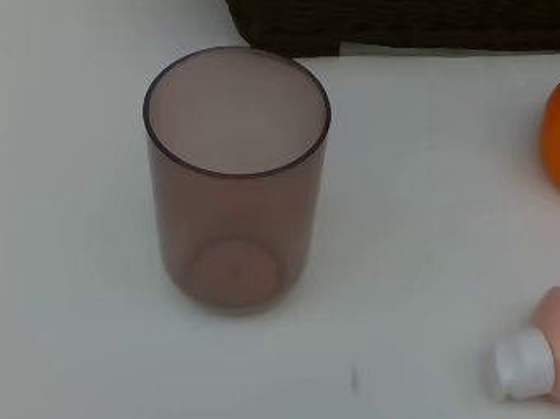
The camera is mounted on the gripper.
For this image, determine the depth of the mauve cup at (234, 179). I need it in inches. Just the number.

14.1

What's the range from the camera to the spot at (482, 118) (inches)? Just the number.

20.6

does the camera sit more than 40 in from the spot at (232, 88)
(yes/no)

No.

